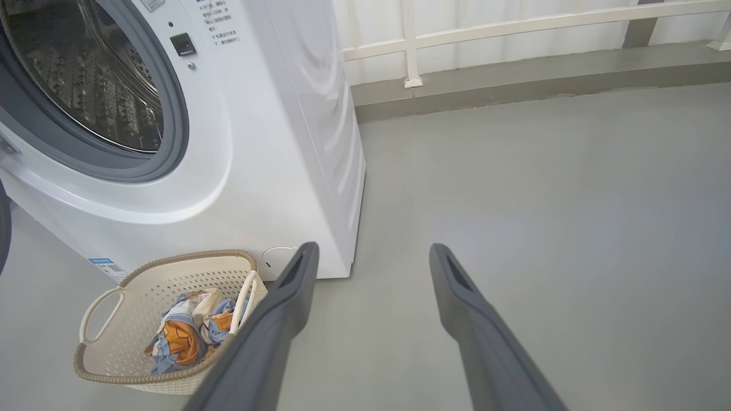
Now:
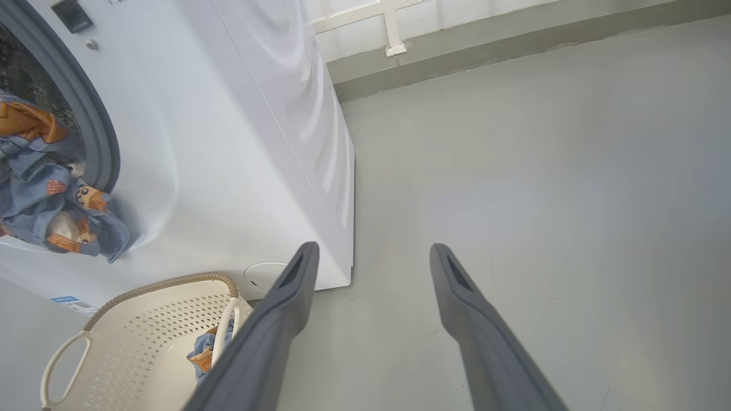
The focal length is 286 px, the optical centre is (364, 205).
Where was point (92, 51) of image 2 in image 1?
[190, 70]
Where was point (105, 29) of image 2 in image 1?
[204, 56]
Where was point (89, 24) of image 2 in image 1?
[193, 52]
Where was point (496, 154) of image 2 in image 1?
[488, 184]
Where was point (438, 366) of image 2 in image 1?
[414, 350]
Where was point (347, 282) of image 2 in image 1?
[347, 275]
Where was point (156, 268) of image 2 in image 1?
[190, 241]
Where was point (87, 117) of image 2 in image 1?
[172, 114]
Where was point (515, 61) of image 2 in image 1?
[518, 105]
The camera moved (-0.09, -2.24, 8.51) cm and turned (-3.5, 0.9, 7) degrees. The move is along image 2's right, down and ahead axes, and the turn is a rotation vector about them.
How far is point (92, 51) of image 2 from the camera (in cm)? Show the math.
Match in image 1: (190, 70)
Lens distortion: too large to triangulate
Depth by eye ≈ 21.6 cm
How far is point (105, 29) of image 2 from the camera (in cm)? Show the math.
Match in image 1: (204, 56)
Lens distortion: too large to triangulate
Depth by eye ≈ 20.4 cm
